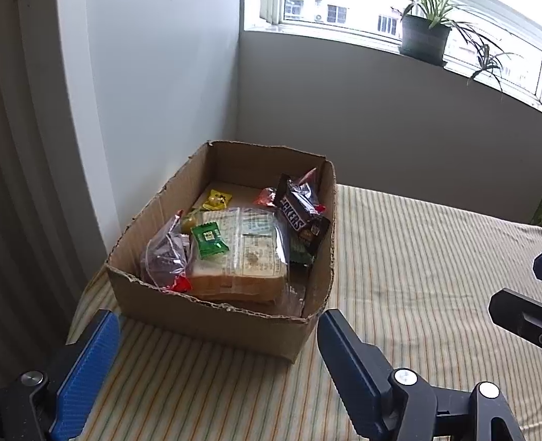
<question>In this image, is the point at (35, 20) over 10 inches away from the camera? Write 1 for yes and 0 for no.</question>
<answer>0</answer>
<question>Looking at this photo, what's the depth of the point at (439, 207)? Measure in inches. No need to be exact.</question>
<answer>18 inches</answer>
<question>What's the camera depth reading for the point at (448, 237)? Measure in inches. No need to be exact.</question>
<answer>16 inches</answer>
